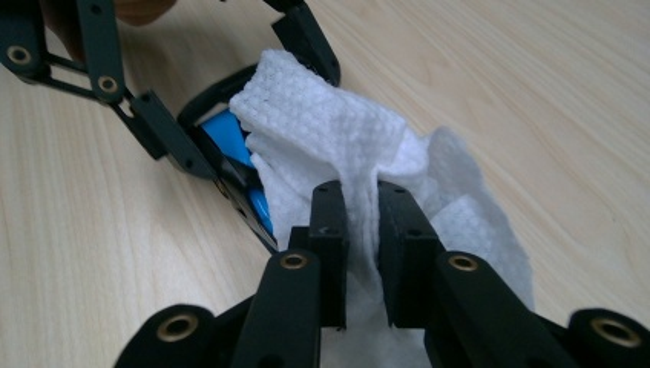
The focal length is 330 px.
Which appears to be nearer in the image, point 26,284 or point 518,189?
point 26,284

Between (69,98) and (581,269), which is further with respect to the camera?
(69,98)

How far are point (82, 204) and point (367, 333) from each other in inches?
5.49

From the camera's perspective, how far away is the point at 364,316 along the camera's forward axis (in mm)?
85

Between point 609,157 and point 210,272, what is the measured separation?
0.673 ft

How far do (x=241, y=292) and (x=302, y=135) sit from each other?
0.232 ft

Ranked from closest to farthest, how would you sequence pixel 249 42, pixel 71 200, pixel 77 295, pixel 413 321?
pixel 413 321, pixel 77 295, pixel 71 200, pixel 249 42

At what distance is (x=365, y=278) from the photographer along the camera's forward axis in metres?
0.09

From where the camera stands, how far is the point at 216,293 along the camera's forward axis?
13.0 cm

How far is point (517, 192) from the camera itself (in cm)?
16.0

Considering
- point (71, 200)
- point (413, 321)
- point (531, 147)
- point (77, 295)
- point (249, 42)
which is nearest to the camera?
point (413, 321)

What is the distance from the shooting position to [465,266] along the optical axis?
6.6cm

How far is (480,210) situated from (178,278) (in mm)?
114

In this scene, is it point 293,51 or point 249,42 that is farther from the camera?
point 249,42

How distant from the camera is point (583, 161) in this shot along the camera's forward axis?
0.17m

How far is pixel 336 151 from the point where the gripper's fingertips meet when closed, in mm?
22

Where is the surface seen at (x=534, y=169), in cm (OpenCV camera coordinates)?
(10.6, -0.7, 16.7)

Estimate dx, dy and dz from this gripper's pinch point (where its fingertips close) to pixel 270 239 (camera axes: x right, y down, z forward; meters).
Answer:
(-0.029, 0.015, 0.014)

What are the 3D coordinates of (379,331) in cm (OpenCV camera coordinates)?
(1.4, 3.7, 8.4)

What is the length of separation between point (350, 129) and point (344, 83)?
108mm

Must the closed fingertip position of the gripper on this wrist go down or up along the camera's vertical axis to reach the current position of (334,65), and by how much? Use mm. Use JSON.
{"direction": "up", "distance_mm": 63}

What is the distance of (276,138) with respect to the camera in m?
0.10

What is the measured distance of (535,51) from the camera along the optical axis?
0.22 metres

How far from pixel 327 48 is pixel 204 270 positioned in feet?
0.37

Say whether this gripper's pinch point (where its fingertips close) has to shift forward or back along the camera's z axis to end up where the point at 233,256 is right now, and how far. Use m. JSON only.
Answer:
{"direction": "forward", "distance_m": 0.026}

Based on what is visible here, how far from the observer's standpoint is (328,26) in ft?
0.75

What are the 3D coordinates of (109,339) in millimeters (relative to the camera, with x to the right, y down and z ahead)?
(-78, 57, 120)
